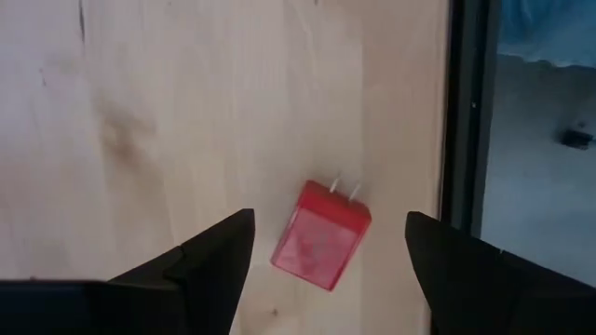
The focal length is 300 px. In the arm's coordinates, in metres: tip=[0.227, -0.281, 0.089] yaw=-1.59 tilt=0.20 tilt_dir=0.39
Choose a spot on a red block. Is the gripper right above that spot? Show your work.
Red block: pixel (321, 236)
Where the gripper would land: (327, 174)
Offset right in the image ≈ -0.003 m
Offset up in the image ≈ -0.034 m
Image right, in the arm's axes = (cos(yaw), sin(yaw)) = (cos(-1.59), sin(-1.59)) = (-0.019, -1.000)
Image up, in the arm's axes = (-sin(yaw), cos(yaw)) = (1.000, -0.019)
Move = offset right × image right + offset up × image up = -0.003 × (-0.019, -1.000) + (-0.034) × (1.000, -0.019) = (-0.034, 0.004) m
Target = tip + move = (0.227, -0.281) + (-0.034, 0.004) = (0.193, -0.277) m
Length of the move = √((-0.034)² + 0.004²) = 0.034 m
Lined up (within 0.02 m)? 0.034 ≥ 0.02, so no
